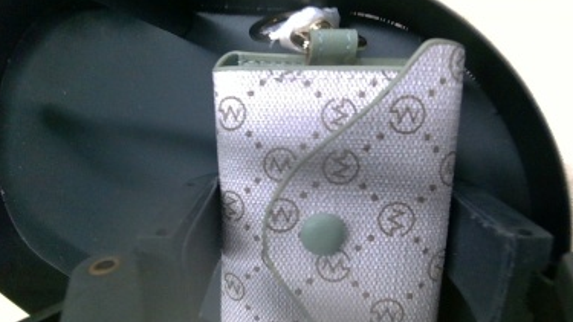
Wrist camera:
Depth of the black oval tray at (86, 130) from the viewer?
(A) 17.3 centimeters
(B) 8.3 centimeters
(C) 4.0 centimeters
(A)
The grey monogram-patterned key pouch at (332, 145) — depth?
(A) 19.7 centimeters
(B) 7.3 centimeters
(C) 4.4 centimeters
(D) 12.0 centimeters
(B)
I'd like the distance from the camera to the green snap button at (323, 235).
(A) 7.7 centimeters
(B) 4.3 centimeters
(A)
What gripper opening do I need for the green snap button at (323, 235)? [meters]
0.011 meters
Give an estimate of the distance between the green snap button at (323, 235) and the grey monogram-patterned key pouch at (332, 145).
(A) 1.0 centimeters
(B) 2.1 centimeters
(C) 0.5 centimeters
(B)
